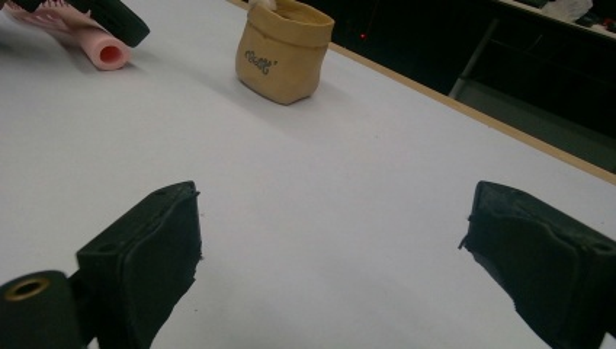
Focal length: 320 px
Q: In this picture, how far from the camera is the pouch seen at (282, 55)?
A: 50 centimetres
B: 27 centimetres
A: B
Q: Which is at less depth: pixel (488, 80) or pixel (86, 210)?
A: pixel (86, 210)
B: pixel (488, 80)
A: A
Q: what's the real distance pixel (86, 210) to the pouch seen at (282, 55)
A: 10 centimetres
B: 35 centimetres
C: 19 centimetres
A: C
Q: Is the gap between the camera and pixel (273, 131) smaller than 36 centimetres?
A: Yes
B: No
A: A
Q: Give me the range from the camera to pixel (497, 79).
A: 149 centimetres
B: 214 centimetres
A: A
